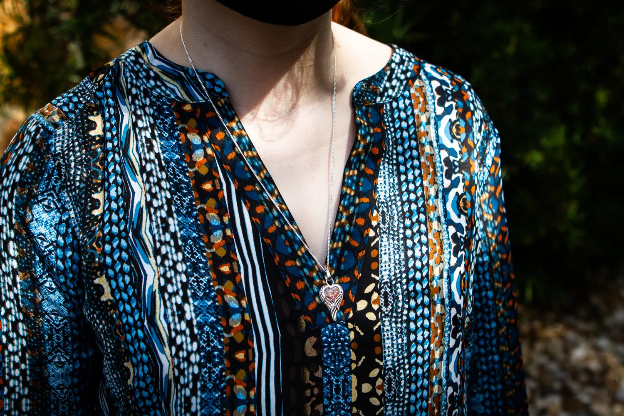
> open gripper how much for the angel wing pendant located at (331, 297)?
I'd say 0.023 m.
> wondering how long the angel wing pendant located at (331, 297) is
I make the angel wing pendant located at (331, 297) about 0.038 m.
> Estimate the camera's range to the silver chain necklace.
Depth: 0.891 m.
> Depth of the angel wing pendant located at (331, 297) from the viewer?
Approximately 0.887 m.
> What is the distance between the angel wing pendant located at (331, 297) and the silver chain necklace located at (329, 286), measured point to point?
0.012 m or so.
